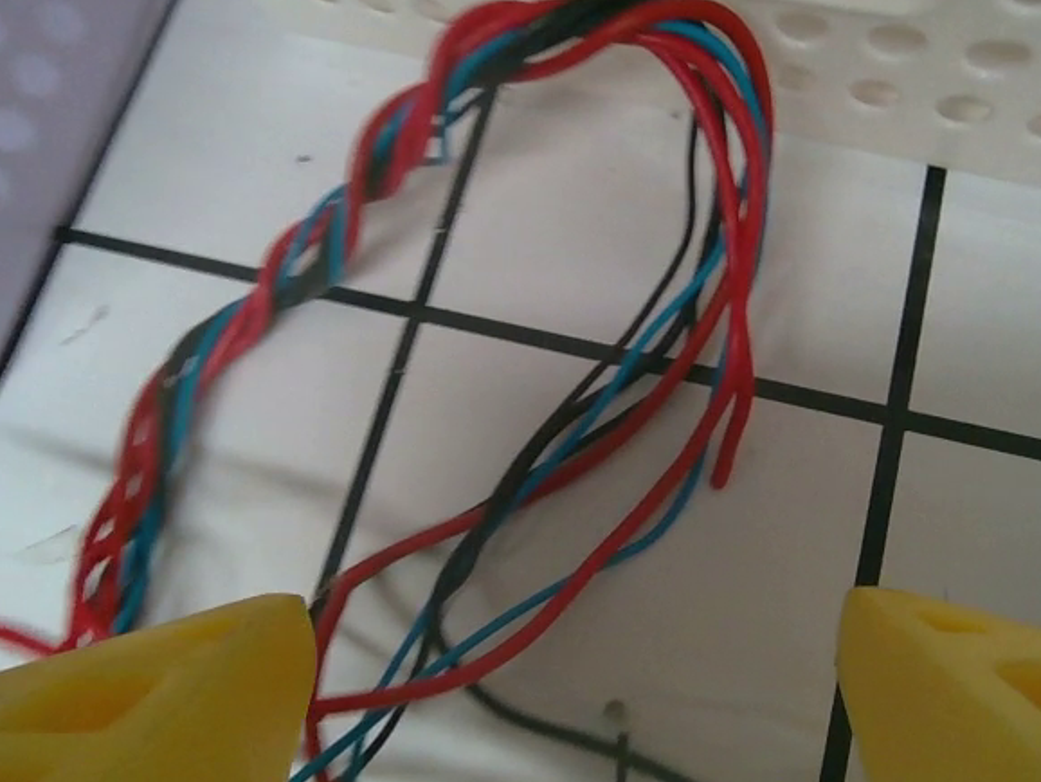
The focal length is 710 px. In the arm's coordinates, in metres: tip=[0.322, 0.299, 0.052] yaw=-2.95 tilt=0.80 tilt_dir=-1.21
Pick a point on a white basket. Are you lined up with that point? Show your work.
White basket: pixel (969, 47)
Going straight down, the gripper lands at: (613, 620)
Error right in the picture ≈ 0.064 m
Error up in the picture ≈ 0.082 m
Picture right, in the arm's axes = (cos(yaw), sin(yaw)) = (cos(-2.95), sin(-2.95)) = (-0.982, -0.190)
Picture up, in the arm's axes = (-sin(yaw), cos(yaw)) = (0.190, -0.982)
Move = error right × picture right + error up × picture up = 0.064 × (-0.982, -0.190) + 0.082 × (0.190, -0.982) = (-0.047, -0.093) m
Target = tip + move = (0.322, 0.299) + (-0.047, -0.093) = (0.275, 0.206) m
Length of the move = √((-0.047)² + (-0.093)²) = 0.104 m
Lined up (within 0.02 m)? 0.104 ≥ 0.02, so no
